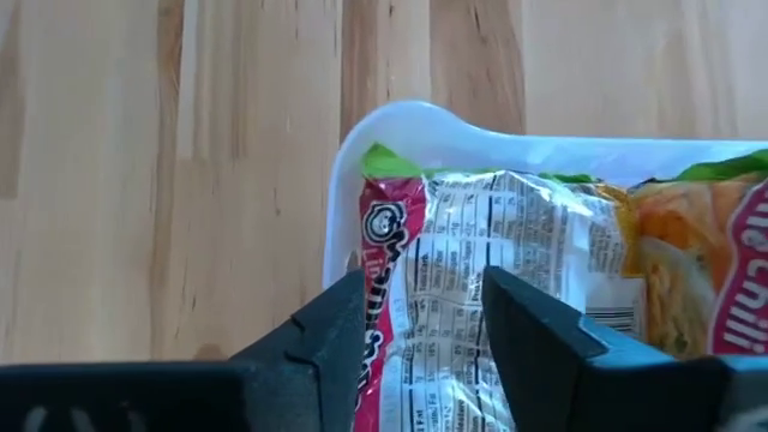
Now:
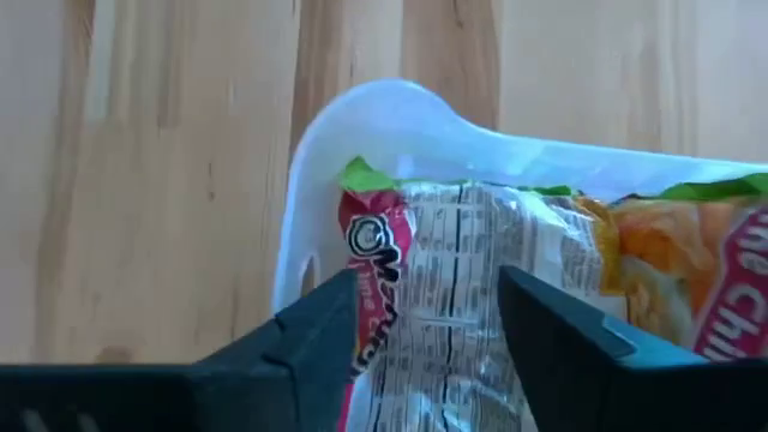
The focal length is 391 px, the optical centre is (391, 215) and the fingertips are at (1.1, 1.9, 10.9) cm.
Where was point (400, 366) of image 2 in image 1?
[428, 352]
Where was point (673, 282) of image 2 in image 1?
[693, 260]
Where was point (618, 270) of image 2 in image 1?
[639, 252]
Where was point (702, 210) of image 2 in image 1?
[713, 189]
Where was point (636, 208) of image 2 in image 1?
[654, 191]
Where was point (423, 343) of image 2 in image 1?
[452, 327]
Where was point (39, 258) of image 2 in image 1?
[148, 275]
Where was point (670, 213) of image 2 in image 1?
[684, 194]
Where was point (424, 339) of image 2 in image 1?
[453, 322]
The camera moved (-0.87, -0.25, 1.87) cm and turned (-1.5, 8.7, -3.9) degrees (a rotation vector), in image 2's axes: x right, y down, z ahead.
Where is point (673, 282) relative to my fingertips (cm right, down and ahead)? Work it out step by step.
Same point in image 1: (693, 260)
Lens distortion: small
With the camera's turn undone = (693, 260) rotated by (1.5, -8.7, 3.9) degrees = (604, 262)
Disparity in x = 604 - 673 = -69 px
Pixels from centre = 604 - 391 = 213 px
Depth = (focal length * move right - pixels from centre * move ahead) / disparity = (391 * (-0.87) - 213 * 1.87) / (-69) = (-340.17 - 398.31) / (-69) = -738.48 / (-69) = 10.7 cm
Right of the camera = (x - centre x) * depth / focal length = (673 - 391) * 10.7 / 391 = 7.7 cm
Down from the camera = (y - centre y) * depth / focal length = (282 - 215) * 10.7 / 391 = 1.8 cm
From the fingertips = (right, down, depth) - fingertips = (7.7, 1.8, 10.7) - (1.1, 1.9, 10.9) = (6.6, -0.1, -0.2) cm
Between the fingers? no
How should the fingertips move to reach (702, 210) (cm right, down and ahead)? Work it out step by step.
Same point in image 1: (713, 189)
Lens distortion: small
With the camera's turn undone = (713, 189) rotated by (1.5, -8.7, 3.9) degrees = (625, 200)
Disparity in x = 625 - 702 = -77 px
Pixels from centre = 625 - 391 = 234 px
Depth = (focal length * move right - pixels from centre * move ahead) / disparity = (391 * (-0.87) - 234 * 1.87) / (-77) = (-340.17 - 437.58) / (-77) = -777.75 / (-77) = 10.1 cm
Right of the camera = (x - centre x) * depth / focal length = (702 - 391) * 10.1 / 391 = 8.0 cm
Down from the camera = (y - centre y) * depth / focal length = (210 - 215) * 10.1 / 391 = -0.1 cm
From the fingertips = (right, down, depth) - fingertips = (8.0, -0.1, 10.1) - (1.1, 1.9, 10.9) = (6.9, -2.0, -0.8) cm
Between the fingers? no
